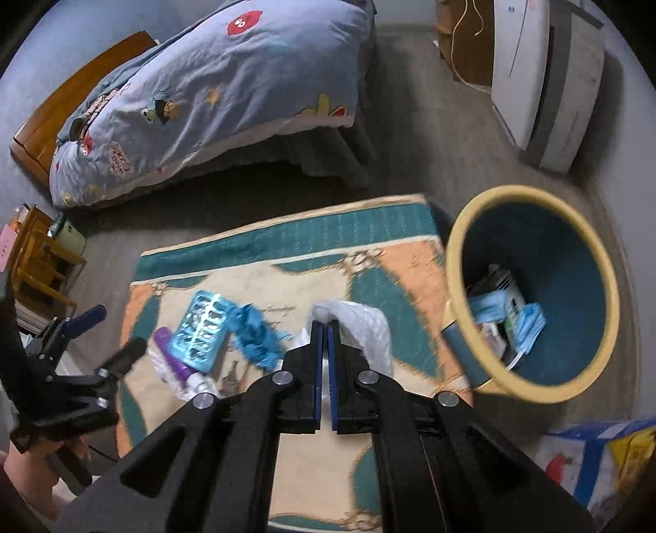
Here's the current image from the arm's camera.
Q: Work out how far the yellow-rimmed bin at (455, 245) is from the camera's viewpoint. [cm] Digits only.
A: 23.0
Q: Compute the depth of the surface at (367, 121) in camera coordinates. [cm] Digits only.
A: 78.9
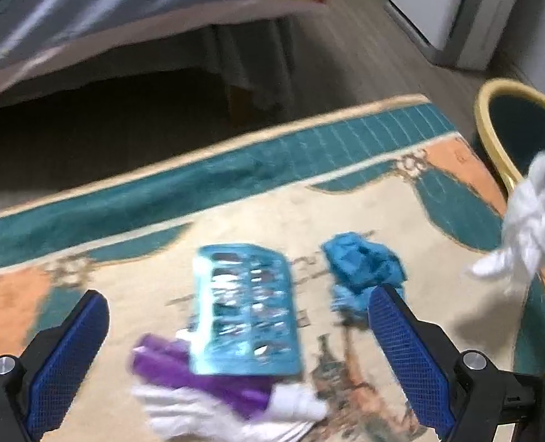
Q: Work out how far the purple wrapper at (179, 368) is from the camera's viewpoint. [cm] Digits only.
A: 18.9
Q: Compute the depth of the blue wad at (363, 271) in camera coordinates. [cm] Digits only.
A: 22.0
